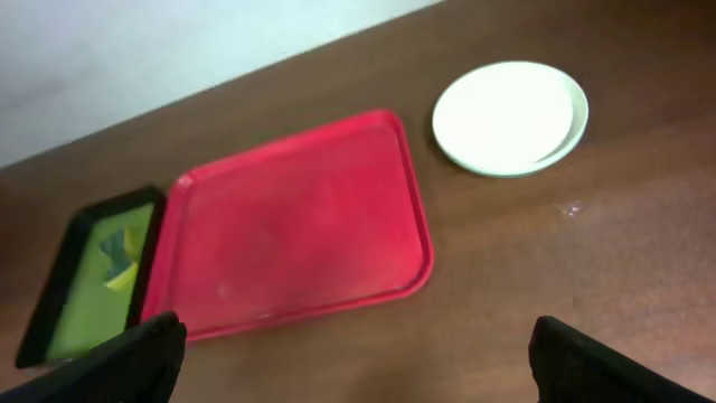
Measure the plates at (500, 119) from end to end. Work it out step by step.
True size ≈ 18.7 cm
Endpoints: (432, 119), (587, 119)
Apparent size = 587 − 432 = 155 px
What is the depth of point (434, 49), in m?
0.626
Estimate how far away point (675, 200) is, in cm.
37.4
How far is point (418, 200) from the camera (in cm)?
45.8
